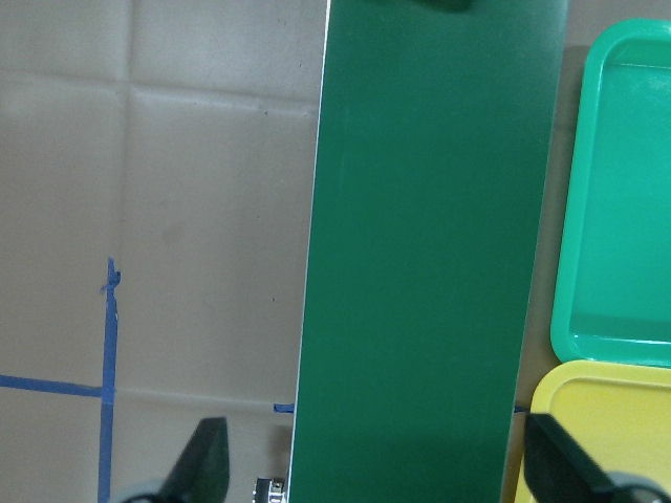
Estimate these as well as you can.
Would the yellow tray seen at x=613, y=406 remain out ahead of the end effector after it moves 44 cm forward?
No
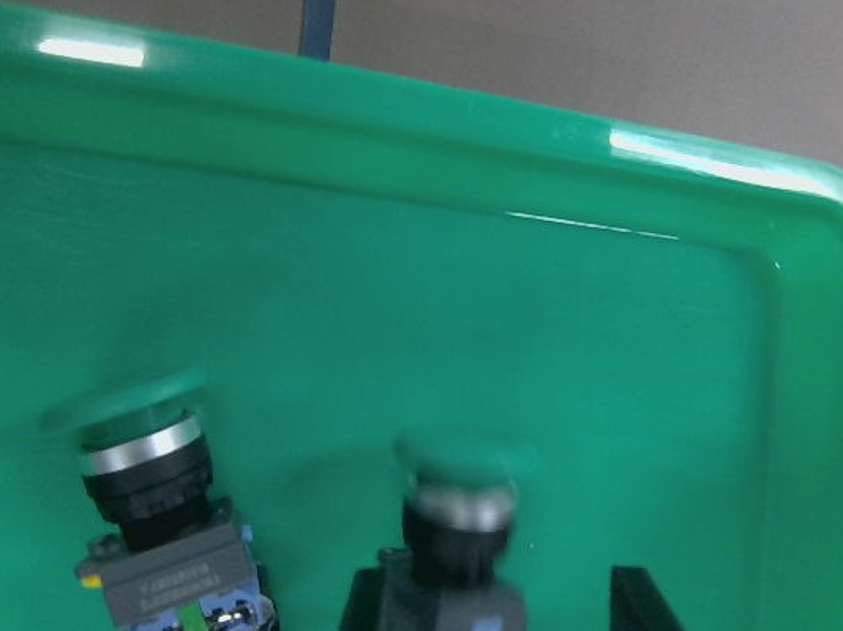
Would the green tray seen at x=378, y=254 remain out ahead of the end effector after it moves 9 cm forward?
No
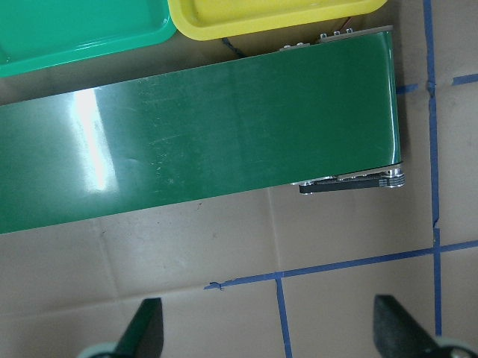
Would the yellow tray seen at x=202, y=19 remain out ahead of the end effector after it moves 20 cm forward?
Yes
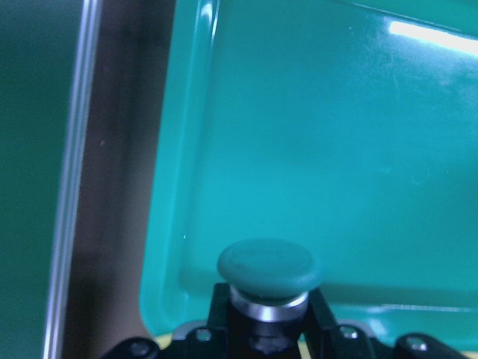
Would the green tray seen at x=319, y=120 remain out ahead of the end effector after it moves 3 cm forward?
Yes
